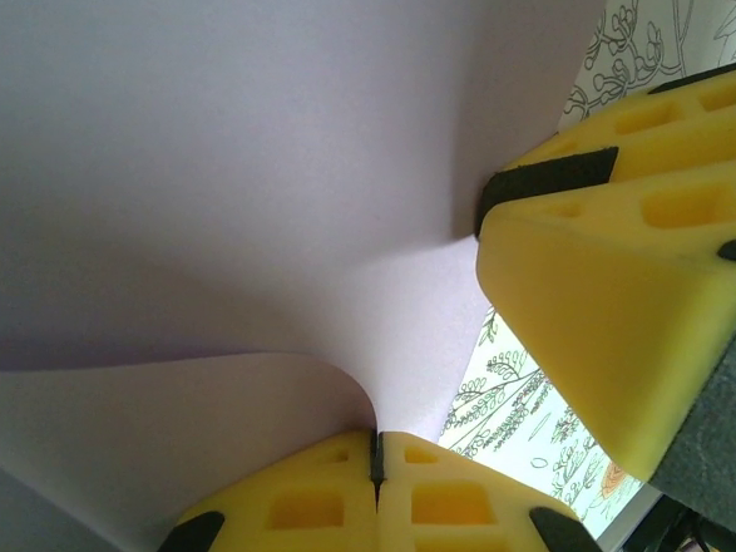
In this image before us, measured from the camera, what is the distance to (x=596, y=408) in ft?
0.218

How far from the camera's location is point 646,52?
10.8 centimetres

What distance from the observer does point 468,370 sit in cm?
10.8

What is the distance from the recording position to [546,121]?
3.71 inches

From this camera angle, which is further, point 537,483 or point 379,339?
point 537,483

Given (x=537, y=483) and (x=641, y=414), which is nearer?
(x=641, y=414)

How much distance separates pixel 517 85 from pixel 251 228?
0.054 m

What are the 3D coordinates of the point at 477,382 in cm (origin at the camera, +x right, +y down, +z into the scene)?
(2.5, 2.4, 11.2)

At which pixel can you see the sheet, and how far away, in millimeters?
[394, 383], 93 millimeters

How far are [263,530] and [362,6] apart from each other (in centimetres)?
6.7

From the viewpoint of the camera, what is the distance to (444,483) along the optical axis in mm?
70

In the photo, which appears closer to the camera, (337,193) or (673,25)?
(337,193)

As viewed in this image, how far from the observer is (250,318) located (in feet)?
0.220

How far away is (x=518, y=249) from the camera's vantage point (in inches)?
2.85

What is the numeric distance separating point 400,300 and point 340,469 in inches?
1.16

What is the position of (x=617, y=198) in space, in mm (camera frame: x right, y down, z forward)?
(34, -10, 66)

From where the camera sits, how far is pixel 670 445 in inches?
2.37

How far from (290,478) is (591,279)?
0.166 feet
